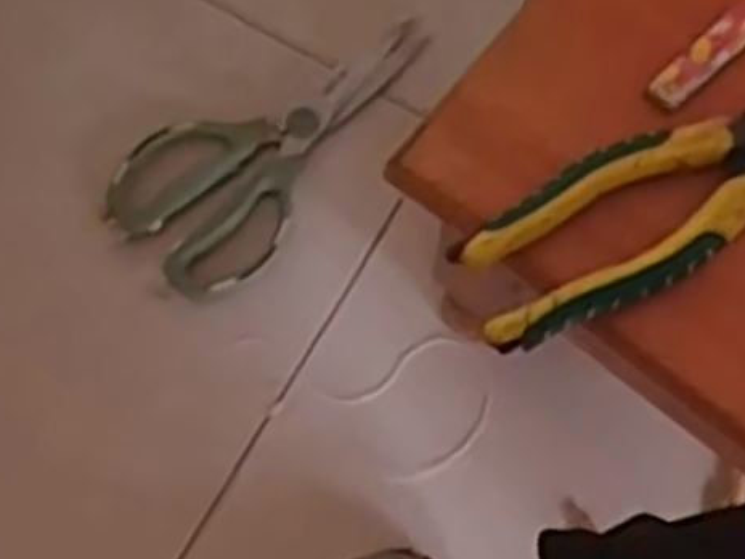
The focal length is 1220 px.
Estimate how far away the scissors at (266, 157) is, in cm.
71.1
